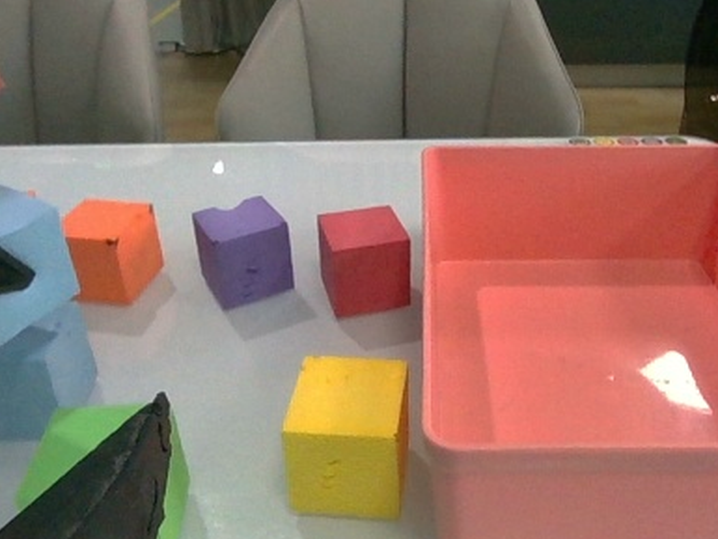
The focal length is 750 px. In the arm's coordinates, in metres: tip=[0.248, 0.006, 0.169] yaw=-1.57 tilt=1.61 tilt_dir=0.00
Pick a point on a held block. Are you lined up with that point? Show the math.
Held block: at (28, 252)
Where the gripper would land, going straight down: below the picture
Gap right in the picture ≈ -0.212 m
Gap up in the picture ≈ 0.286 m
Picture right, in the arm's axes = (cos(yaw), sin(yaw)) = (cos(-1.57), sin(-1.57)) = (0.001, -1.000)
Picture up, in the arm's axes = (-sin(yaw), cos(yaw)) = (1.000, 0.001)
Move = gap right × picture right + gap up × picture up = -0.212 × (0.001, -1.000) + 0.286 × (1.000, 0.001) = (0.286, 0.212) m
New position = tip + move = (0.248, 0.006) + (0.286, 0.212) = (0.534, 0.218) m
Length of the move = √(0.286² + 0.212²) = 0.356 m
Lined up (within 0.02 m)? 0.356 ≥ 0.02, so no
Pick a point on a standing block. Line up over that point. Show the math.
Standing block: at (21, 373)
Where the gripper would land, going straight down: below the picture
Gap right in the picture ≈ -0.229 m
Gap up in the picture ≈ 0.271 m
Picture right, in the arm's axes = (cos(yaw), sin(yaw)) = (cos(-1.57), sin(-1.57)) = (0.001, -1.000)
Picture up, in the arm's axes = (-sin(yaw), cos(yaw)) = (1.000, 0.001)
Move = gap right × picture right + gap up × picture up = -0.229 × (0.001, -1.000) + 0.271 × (1.000, 0.001) = (0.271, 0.229) m
New position = tip + move = (0.248, 0.006) + (0.271, 0.229) = (0.519, 0.235) m
Length of the move = √(0.271² + 0.229²) = 0.355 m
Lined up before the move (within 0.02 m)? 0.355 ≥ 0.02, so no
